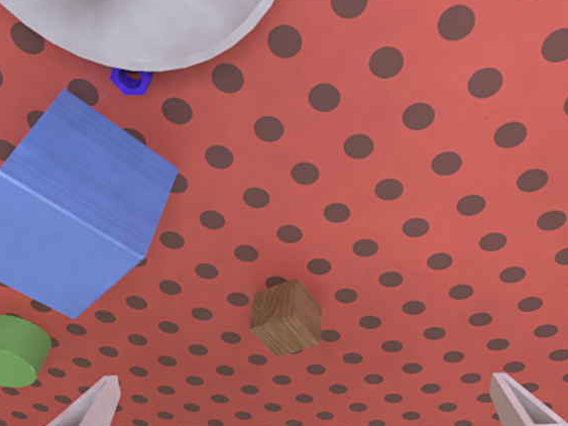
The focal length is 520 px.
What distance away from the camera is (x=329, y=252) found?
0.796ft

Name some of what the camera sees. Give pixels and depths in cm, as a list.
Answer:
- cylinder (7, 350): 28.2 cm
- nut (130, 83): 18.9 cm
- cube (69, 209): 16.8 cm

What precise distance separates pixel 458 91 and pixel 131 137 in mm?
124

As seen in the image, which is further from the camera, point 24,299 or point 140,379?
point 140,379

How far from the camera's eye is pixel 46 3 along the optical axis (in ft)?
0.524

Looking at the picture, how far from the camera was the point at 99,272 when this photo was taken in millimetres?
184

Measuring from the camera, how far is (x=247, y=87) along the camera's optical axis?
190 millimetres

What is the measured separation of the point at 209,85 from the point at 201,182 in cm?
4.6

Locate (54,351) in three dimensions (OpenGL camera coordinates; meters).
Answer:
(-0.140, -0.085, -0.319)

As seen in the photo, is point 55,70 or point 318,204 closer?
point 55,70

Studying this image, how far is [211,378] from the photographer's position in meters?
0.325

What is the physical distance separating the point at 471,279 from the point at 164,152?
0.498 feet

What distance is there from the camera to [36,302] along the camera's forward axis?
0.287 meters

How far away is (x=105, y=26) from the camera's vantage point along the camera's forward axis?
16.5 centimetres

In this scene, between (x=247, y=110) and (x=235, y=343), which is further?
(x=235, y=343)

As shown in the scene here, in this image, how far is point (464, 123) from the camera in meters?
0.192

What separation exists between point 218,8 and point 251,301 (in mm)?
155

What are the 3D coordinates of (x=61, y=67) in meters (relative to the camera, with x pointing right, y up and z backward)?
(-0.081, 0.053, -0.190)
